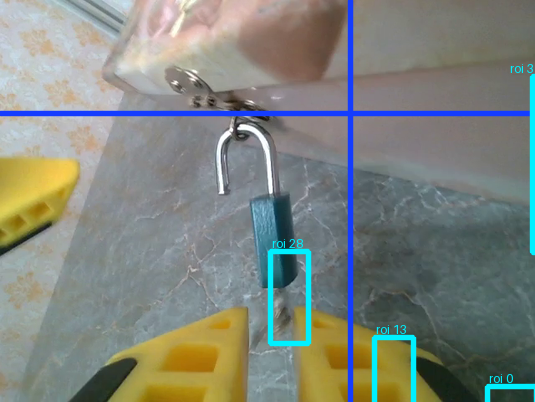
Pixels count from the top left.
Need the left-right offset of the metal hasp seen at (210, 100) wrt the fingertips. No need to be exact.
19 millimeters to the left
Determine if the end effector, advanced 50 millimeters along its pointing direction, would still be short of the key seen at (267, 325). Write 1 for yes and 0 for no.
0
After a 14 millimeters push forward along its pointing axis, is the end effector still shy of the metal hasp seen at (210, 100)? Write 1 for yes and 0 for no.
1
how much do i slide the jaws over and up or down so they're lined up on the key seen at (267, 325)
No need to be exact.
2 millimeters to the left, 41 millimeters down
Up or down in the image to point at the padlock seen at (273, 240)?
up
